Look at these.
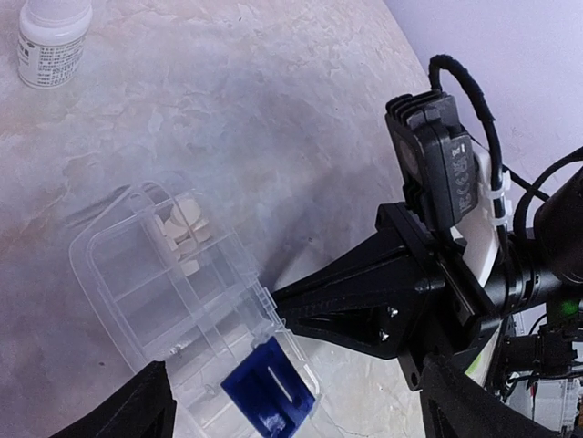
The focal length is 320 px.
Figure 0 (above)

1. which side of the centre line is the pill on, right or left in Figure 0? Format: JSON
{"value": "left"}
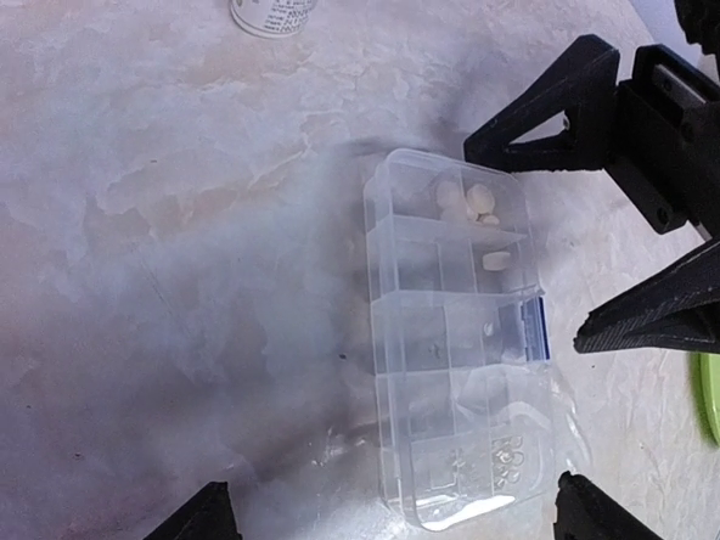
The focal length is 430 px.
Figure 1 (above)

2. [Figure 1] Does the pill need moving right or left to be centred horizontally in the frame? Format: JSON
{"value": "left"}
